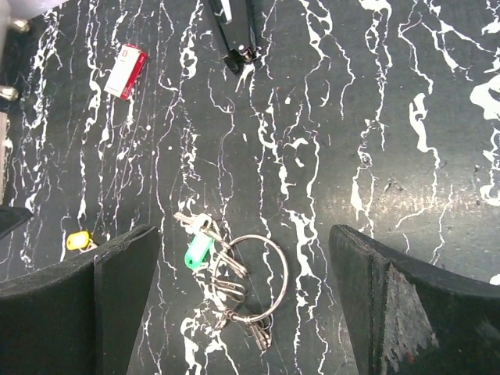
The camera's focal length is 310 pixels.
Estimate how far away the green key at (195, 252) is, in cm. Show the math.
Real span ≈ 4.1 cm
Opposite edges: (188, 266), (206, 235)
Apparent span = √((206 − 188)² + (266 − 235)²) = 36 px
Distance from the camera = focal length × real span ÷ apparent span = 310 × 4.1 ÷ 36 = 35.3 cm
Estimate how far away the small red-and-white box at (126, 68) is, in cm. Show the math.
Real span ≈ 7.2 cm
Opposite edges: (115, 95), (136, 47)
Apparent span = √((136 − 115)² + (95 − 47)²) = 52 px
Distance from the camera = focal length × real span ÷ apparent span = 310 × 7.2 ÷ 52 = 42.9 cm
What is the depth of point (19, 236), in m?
0.490
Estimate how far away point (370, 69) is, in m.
0.288
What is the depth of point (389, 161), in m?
0.271
